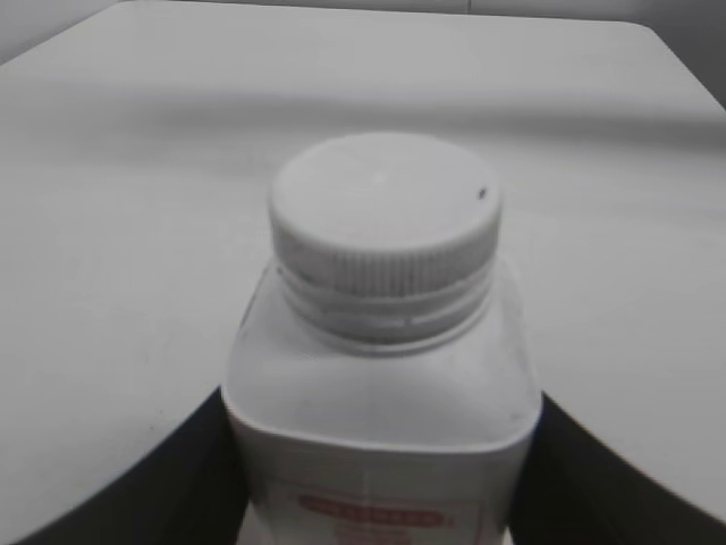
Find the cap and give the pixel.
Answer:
(385, 209)

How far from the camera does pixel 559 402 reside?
205 mm

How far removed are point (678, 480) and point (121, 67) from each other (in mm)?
488

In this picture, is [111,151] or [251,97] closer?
[111,151]

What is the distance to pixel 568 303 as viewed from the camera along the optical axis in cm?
24.8

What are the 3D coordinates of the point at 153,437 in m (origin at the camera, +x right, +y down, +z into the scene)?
(-0.074, 0.065, 0.199)

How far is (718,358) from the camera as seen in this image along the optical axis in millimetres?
222

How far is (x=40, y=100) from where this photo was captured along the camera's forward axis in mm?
426

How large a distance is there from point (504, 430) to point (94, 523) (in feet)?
0.20

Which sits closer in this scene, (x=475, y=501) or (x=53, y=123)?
(x=475, y=501)

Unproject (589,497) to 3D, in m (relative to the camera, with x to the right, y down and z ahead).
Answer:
(0.030, 0.033, 0.075)

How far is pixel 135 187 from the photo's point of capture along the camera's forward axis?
332mm

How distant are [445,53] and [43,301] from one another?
0.39 m

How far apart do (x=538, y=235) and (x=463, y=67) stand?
0.784 ft

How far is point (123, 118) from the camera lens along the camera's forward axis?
0.40 m

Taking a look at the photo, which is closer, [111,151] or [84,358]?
[84,358]

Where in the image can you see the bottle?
[380,392]

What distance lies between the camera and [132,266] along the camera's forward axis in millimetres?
275

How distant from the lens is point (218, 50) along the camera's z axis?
1.683 feet
